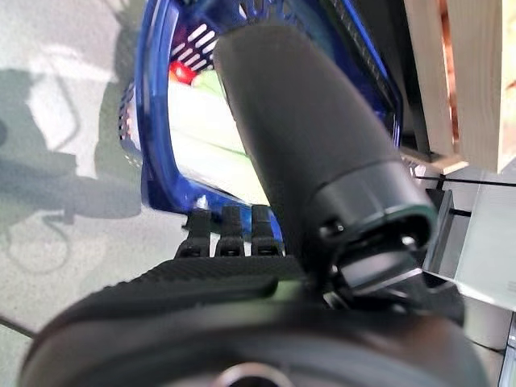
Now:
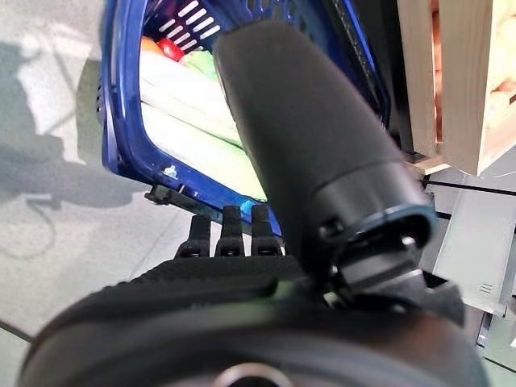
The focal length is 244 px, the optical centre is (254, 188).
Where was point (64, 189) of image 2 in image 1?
[80, 204]
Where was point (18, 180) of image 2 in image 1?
[35, 196]
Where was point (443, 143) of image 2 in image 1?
[460, 141]
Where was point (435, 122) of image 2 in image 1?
[451, 121]
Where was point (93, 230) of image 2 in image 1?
[107, 242]
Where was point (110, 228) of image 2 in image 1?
[124, 240]
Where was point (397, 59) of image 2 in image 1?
[407, 60]
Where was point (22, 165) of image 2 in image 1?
[39, 182]
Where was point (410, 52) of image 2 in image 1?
[420, 52]
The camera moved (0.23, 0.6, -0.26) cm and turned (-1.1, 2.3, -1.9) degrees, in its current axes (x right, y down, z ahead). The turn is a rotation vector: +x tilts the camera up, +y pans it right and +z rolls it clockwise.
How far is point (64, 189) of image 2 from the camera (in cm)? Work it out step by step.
Match in image 1: (80, 204)
Lens distortion: small
With the camera's turn undone = (80, 204) rotated by (1.1, -2.3, 1.9) degrees = (65, 194)
Parallax in y = 194 - 189 = 5 px, too small to triangulate
Estimated depth ≈ 41.3 cm
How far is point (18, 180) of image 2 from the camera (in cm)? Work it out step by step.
Match in image 1: (35, 196)
Lens distortion: small
With the camera's turn undone = (35, 196) rotated by (1.1, -2.3, 1.9) degrees = (17, 184)
Parallax in y = 184 - 180 = 4 px, too small to triangulate
Estimated depth ≈ 37.0 cm
